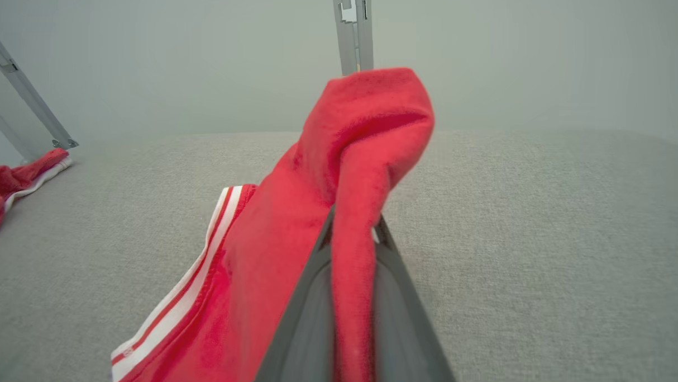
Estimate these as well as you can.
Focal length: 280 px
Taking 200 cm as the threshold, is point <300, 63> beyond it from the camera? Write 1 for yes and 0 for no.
0

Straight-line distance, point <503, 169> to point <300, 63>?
Around 53.3 cm.

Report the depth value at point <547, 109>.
The camera is 62.8 cm from point <547, 109>.

